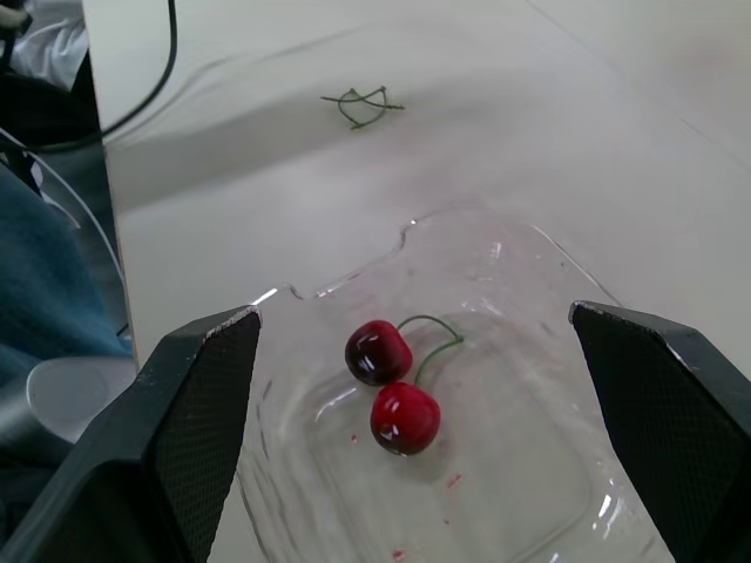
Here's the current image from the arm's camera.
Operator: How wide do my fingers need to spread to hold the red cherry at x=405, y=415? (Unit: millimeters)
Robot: My estimate is 31 mm.
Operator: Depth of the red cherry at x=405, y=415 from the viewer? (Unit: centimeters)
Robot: It's roughly 20.4 cm from the lens.
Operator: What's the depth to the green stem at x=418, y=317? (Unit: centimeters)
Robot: About 24.9 cm.
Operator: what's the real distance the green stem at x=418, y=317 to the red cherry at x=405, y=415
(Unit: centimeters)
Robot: Just about 6.1 cm.
